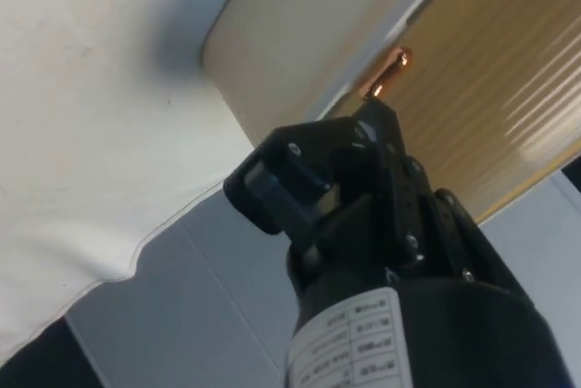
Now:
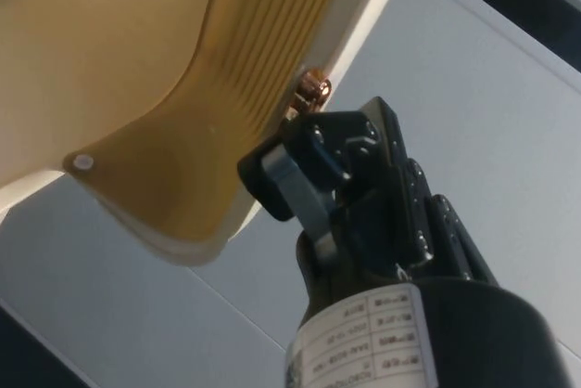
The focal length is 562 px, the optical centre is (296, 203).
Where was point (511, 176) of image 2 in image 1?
[545, 309]
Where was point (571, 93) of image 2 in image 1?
out of view
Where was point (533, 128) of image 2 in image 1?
[572, 273]
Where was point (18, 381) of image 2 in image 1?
[52, 373]
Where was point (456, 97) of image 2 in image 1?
[513, 230]
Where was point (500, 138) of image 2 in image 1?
[543, 274]
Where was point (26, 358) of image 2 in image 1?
[64, 355]
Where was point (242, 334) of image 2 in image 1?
[270, 386]
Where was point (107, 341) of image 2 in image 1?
[144, 359]
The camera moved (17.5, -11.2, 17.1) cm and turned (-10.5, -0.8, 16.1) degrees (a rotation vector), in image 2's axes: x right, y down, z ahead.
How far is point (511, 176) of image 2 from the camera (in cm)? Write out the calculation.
Same point in image 1: (545, 309)
Lens distortion: small
Corrected for the turn = (545, 309) rotated by (10.5, 0.8, -16.1) degrees = (558, 133)
Parallax in x = 558 - 511 = 47 px
Pixels from centre = 558 - 296 = 262 px
Depth = (focal length × move right - pixels from centre × move ahead) / parallax = (562 × 17.5 - 262 × 17.1) / 47 = (9835 - 4480.2) / 47 = 5354.8 / 47 = 113.9 cm
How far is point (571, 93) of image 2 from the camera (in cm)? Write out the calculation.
Same point in image 1: out of view, so can't triangulate
Depth by eye ≈ 110.0 cm
